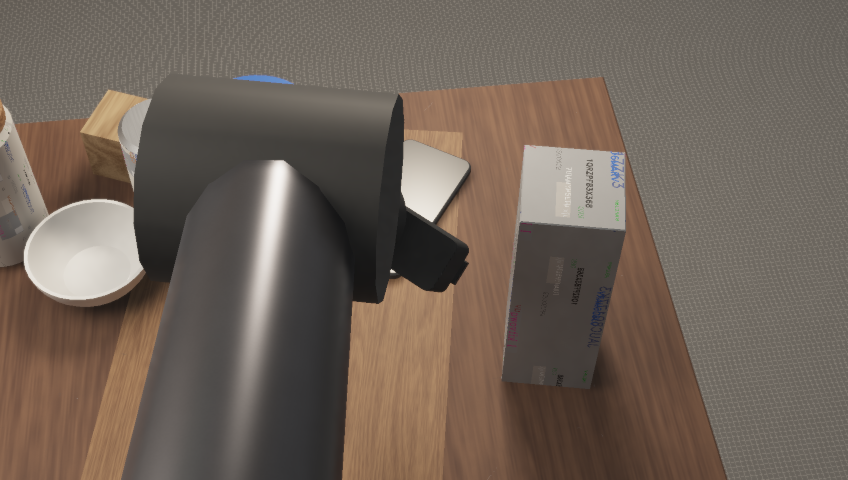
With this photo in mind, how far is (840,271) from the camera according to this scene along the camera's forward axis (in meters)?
2.178

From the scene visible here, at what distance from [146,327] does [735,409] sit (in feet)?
4.256

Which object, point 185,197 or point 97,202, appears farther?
point 97,202

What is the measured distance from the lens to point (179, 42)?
254.7cm

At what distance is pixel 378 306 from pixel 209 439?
0.566 metres

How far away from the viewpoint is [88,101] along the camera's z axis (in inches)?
95.82

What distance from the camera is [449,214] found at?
3.413ft

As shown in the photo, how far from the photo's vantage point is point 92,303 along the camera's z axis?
94.3 cm

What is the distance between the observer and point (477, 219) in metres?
1.038

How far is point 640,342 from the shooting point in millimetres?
959

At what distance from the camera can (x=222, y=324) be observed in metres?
0.461

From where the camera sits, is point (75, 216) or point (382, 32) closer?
point (75, 216)

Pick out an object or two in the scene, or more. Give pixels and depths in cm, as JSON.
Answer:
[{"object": "box", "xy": [563, 264], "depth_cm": 80.8}]

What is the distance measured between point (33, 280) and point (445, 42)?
5.614ft

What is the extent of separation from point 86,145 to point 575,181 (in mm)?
467

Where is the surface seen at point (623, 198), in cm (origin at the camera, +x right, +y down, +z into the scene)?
(13.4, -2.8, 79.0)

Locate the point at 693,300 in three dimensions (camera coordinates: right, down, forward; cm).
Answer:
(48.9, 11.0, 213.5)

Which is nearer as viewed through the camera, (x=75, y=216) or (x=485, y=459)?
(x=485, y=459)
